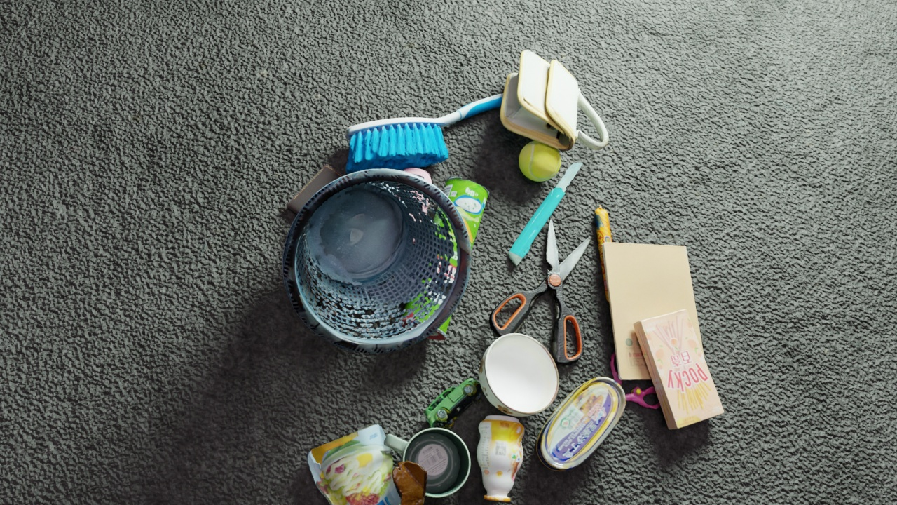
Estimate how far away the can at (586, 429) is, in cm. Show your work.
Endpoints: (616, 381), (544, 464)
Actual size ≈ 15.2 cm
Size in the image = √((616 - 544)² + (464 - 381)²) = 110 px
Focal length ≈ 640 px
Depth = focal length × actual size / size in the image = 640 × 15.2 / 110 = 88.4 cm
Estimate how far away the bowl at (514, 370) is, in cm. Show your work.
Endpoints: (519, 333), (519, 416)
Actual size ≈ 11.6 cm
Size in the image = 416 - 333 = 83 px
Depth = focal length × actual size / size in the image = 640 × 11.6 / 83 = 89.4 cm
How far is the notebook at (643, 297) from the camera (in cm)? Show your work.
Endpoints: (631, 243), (649, 379)
Actual size ≈ 20.6 cm
Size in the image = √((649 - 631)² + (379 - 243)²) = 137 px
Depth = focal length × actual size / size in the image = 640 × 20.6 / 137 = 96.2 cm
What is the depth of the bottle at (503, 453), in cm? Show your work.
Endpoints: (503, 415), (495, 501)
Actual size ≈ 11.6 cm
Size in the image = √((503 - 495)² + (501 - 415)²) = 86 px
Depth = focal length × actual size / size in the image = 640 × 11.6 / 86 = 86.3 cm
